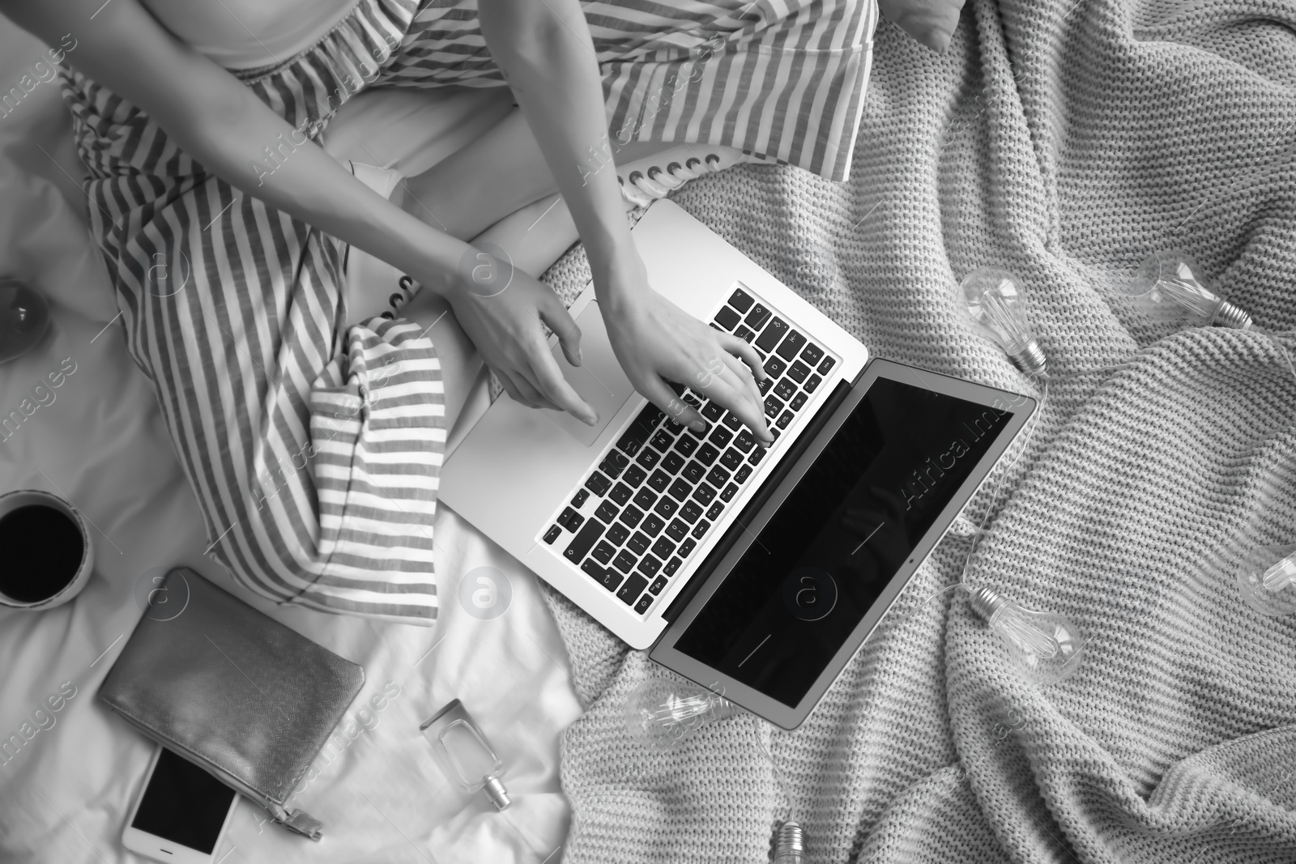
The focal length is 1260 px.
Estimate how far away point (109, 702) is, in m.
1.053
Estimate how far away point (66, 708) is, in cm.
106.3
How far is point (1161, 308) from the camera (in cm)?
113.2
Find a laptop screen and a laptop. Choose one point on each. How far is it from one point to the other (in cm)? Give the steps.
Laptop screen: pixel (839, 538), depth ≈ 103.0 cm
Laptop: pixel (735, 500), depth ≈ 107.7 cm
Gap in the image plane ≈ 8.6 cm
Depth gap = 107.7 - 103.0 = 4.7 cm
Total distance = sqrt(gap in the image plane^2 + depth gap^2) = sqrt(8.6^2 + 4.7^2) = 9.8 cm
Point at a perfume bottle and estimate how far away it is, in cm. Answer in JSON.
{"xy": [466, 753], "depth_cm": 108.3}
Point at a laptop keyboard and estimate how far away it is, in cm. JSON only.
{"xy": [684, 466], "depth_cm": 107.8}
